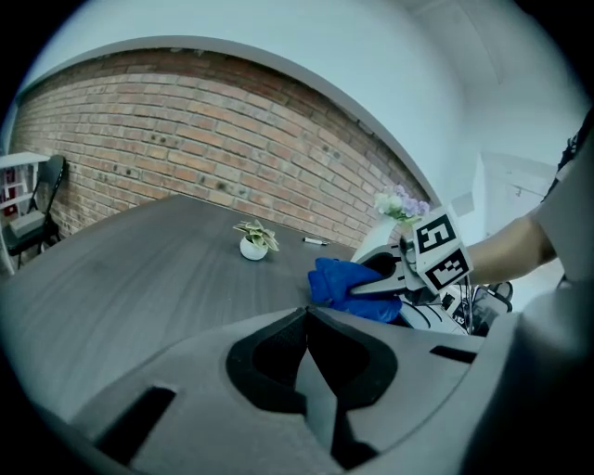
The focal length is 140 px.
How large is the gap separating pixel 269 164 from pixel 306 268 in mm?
489

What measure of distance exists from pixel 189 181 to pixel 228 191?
0.609 ft

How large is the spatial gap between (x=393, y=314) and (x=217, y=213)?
1.921 feet

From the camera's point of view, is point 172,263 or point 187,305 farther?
point 172,263

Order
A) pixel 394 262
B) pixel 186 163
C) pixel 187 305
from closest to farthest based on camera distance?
1. pixel 187 305
2. pixel 394 262
3. pixel 186 163

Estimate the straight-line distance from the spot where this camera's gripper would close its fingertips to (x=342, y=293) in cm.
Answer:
13.7

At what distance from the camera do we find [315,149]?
612 mm

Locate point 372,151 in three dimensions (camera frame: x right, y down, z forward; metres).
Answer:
(0.424, -0.511, 0.696)

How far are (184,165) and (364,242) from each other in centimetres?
81.0

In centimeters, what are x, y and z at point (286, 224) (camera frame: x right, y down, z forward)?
(-7.2, -7.3, 71.1)

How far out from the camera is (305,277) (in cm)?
33.3

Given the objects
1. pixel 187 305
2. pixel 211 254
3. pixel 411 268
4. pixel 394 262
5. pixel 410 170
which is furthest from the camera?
pixel 410 170

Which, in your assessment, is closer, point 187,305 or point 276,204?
point 187,305

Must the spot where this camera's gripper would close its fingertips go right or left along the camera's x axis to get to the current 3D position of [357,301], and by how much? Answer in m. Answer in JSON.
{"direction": "right", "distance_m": 0.090}

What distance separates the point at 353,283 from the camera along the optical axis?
22.2 cm

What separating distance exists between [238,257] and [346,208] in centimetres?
67.5

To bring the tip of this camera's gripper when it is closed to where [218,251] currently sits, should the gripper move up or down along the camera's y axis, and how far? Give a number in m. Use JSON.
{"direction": "up", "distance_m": 0.024}

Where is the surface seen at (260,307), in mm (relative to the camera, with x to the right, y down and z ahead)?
(-61, 105, 195)

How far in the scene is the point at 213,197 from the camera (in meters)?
0.557

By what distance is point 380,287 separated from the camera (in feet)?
0.630

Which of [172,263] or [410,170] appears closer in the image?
[172,263]

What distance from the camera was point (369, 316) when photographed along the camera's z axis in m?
0.190

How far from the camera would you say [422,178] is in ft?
2.490

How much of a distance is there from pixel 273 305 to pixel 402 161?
113.9 cm

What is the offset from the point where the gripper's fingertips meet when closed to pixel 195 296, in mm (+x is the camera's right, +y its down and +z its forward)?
(-151, 26, 48)

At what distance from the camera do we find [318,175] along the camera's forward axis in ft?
2.189

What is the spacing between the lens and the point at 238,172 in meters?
0.555
